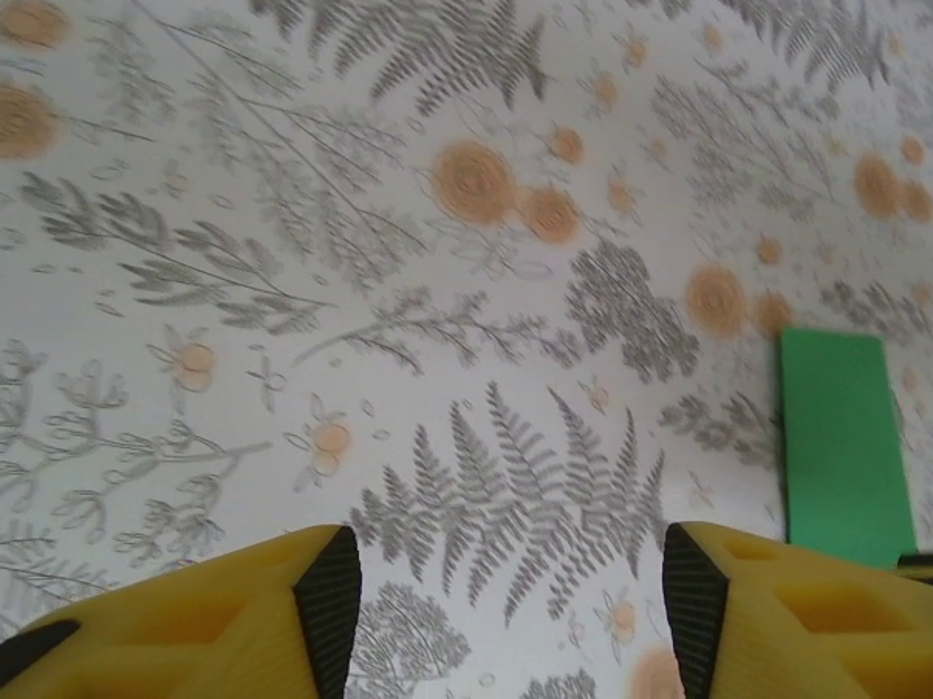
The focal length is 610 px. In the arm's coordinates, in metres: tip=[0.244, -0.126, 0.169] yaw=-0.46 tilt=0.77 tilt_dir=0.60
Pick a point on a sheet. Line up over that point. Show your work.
Sheet: pixel (840, 449)
Where the gripper would land: (337, 492)
Gap right in the picture ≈ 0.283 m
Gap up in the picture ≈ 0.013 m
Picture right, in the arm's axes = (cos(yaw), sin(yaw)) = (cos(-0.46), sin(-0.46)) = (0.896, -0.444)
Picture up, in the arm's axes = (-sin(yaw), cos(yaw)) = (0.444, 0.896)
Move = gap right * picture right + gap up * picture up = 0.283 * (0.896, -0.444) + 0.013 * (0.444, 0.896) = (0.259, -0.114) m
New position = tip + move = (0.244, -0.126) + (0.259, -0.114) = (0.503, -0.240) m
Distance to move = sqrt(0.259^2 + (-0.114)^2) = 0.283 m
Already lined up (within 0.02 m)? 0.283 >= 0.02, so no
